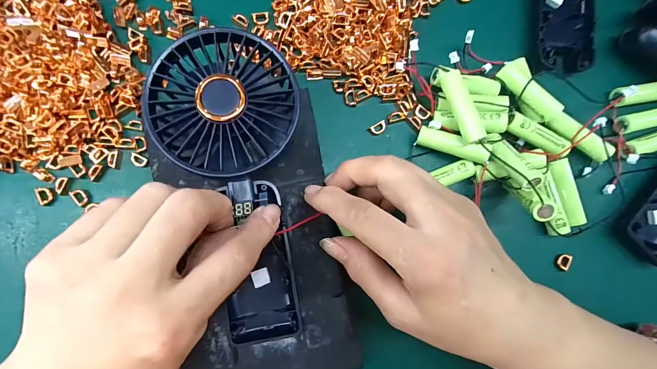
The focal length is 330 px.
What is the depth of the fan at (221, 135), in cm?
20.7
